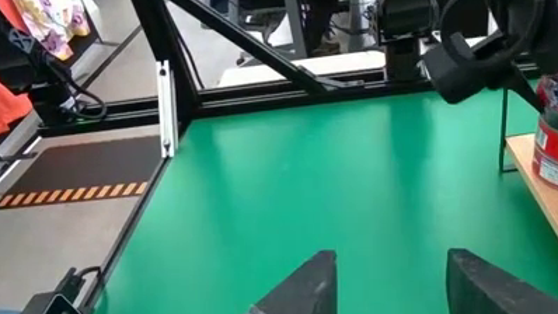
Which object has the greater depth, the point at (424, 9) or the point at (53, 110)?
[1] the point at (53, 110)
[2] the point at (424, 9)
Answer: [1]
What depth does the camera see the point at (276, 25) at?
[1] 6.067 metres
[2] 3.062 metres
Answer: [2]
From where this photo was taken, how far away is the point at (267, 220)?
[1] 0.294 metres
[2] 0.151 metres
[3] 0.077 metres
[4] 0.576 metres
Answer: [4]
